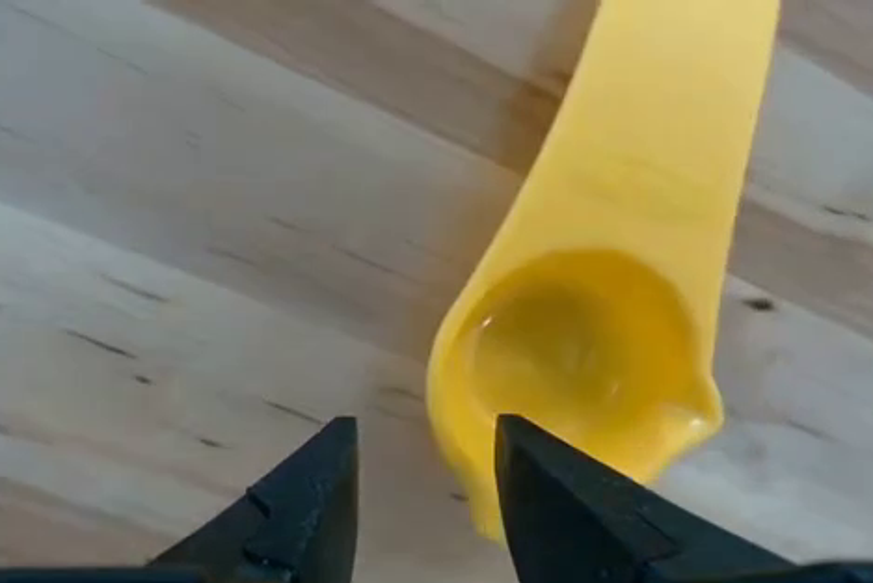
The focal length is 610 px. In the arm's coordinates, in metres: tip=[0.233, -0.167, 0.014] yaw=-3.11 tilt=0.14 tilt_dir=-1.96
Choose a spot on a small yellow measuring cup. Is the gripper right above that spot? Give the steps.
Small yellow measuring cup: at (589, 354)
Where the gripper would land: (431, 431)
Offset right in the picture ≈ 0.035 m
Offset up in the picture ≈ 0.010 m
Picture right, in the arm's axes = (cos(yaw), sin(yaw)) = (cos(-3.11), sin(-3.11)) = (-1.000, -0.032)
Picture up, in the arm's axes = (-sin(yaw), cos(yaw)) = (0.032, -1.000)
Move = offset right * picture right + offset up * picture up = 0.035 * (-1.000, -0.032) + 0.010 * (0.032, -1.000) = (-0.035, -0.011) m
Target = tip + move = (0.233, -0.167) + (-0.035, -0.011) = (0.198, -0.178) m
Distance to move = sqrt((-0.035)^2 + (-0.011)^2) = 0.037 m
Lined up (within 0.02 m)? 0.037 >= 0.02, so no
